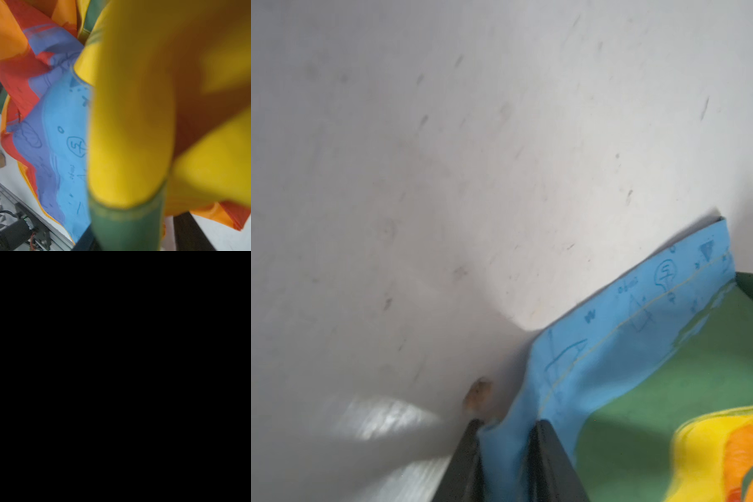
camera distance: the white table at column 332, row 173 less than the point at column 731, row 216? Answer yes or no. yes
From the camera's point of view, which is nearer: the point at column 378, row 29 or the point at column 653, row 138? The point at column 378, row 29 is closer.
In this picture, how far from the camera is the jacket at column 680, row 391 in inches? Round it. 5 inches or so.
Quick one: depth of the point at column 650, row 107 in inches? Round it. About 5 inches from the camera.
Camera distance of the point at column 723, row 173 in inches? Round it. Somewhere near 8 inches.
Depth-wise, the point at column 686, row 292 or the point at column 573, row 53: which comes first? The point at column 573, row 53 is closer to the camera.
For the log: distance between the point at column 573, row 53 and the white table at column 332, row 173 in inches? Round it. 3 inches
